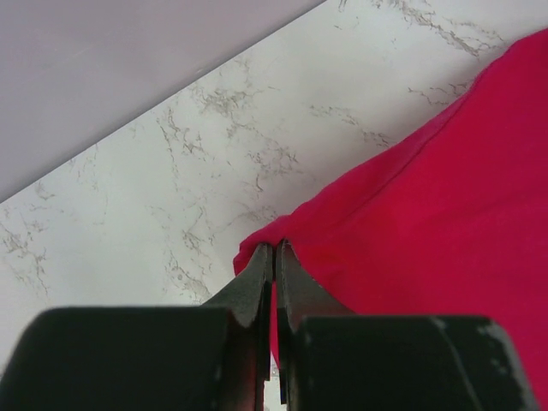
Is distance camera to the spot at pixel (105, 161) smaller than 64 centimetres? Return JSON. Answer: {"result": true}
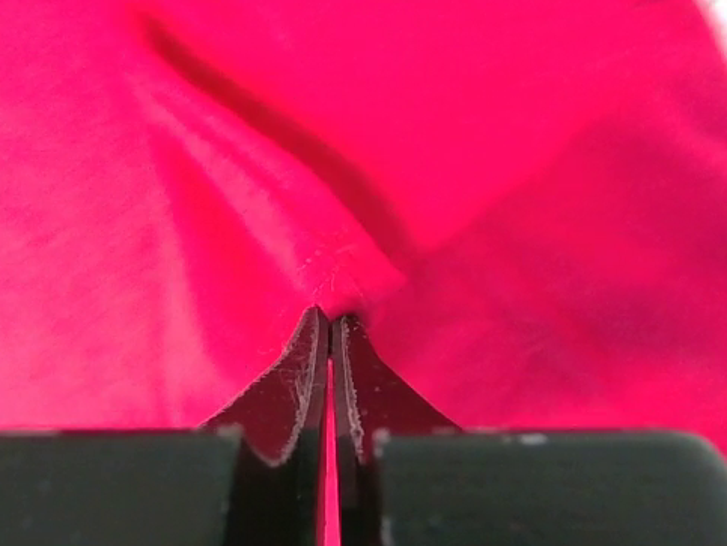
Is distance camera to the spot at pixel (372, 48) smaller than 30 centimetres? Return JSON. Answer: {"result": true}
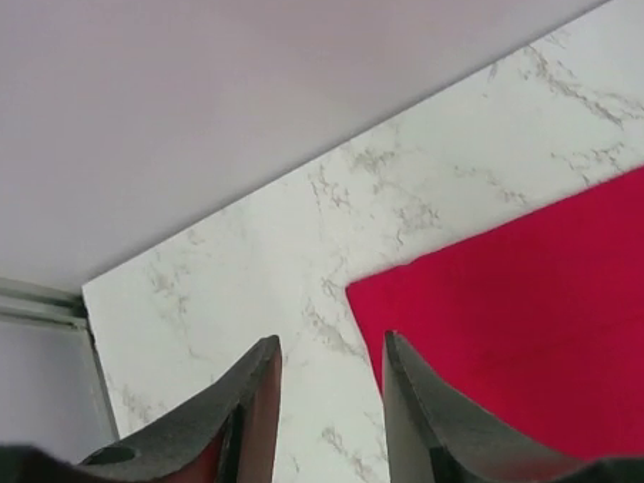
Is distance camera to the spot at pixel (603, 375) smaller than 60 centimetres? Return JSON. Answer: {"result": true}
